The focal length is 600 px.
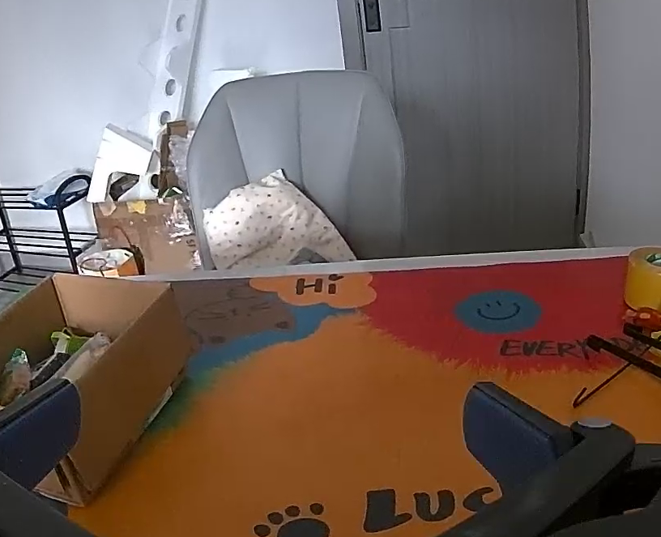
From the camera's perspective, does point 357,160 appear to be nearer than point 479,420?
No

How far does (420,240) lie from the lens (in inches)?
92.67

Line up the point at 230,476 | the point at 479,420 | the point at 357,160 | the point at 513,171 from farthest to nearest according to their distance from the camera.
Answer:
the point at 513,171 > the point at 357,160 > the point at 230,476 > the point at 479,420

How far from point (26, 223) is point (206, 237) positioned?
5.575 ft

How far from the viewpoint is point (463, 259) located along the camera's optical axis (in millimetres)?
773

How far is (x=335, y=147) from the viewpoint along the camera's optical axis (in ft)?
4.222

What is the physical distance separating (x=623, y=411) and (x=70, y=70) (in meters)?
2.306

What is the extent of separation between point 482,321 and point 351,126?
730 millimetres

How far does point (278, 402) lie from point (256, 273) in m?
0.278

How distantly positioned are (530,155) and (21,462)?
2.242m

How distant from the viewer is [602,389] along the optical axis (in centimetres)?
51.1

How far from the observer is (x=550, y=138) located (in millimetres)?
2102

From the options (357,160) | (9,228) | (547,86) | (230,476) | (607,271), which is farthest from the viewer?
(9,228)

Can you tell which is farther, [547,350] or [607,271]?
[607,271]

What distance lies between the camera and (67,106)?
2.232m

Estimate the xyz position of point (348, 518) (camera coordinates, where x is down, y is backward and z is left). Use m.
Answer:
(0.183, -0.417, -0.016)

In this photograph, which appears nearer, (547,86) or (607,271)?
(607,271)

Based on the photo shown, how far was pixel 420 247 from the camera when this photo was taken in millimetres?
2365

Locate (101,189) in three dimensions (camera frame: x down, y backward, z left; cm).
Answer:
(-27.9, -204.7, 81.6)

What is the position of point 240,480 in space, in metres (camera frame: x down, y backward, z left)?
(0.171, -0.461, 0.069)

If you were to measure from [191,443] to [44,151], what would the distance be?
222.2 cm

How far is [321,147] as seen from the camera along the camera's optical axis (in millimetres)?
1301

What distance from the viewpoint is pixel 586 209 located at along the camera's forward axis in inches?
86.15
